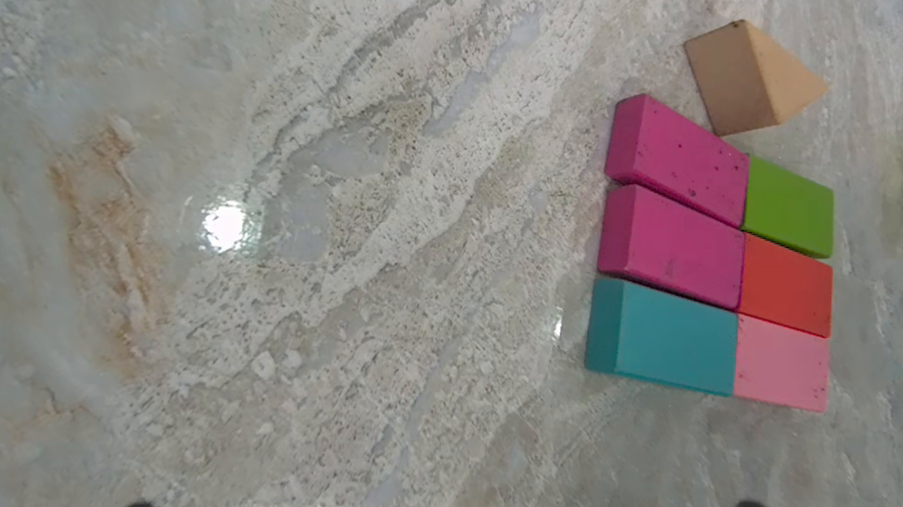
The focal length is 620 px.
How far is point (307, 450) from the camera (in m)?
0.167
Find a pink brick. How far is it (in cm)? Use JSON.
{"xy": [668, 153], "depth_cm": 22.7}
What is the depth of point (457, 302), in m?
0.195
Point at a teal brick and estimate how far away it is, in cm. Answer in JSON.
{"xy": [661, 339], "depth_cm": 21.6}
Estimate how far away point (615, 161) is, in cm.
22.6
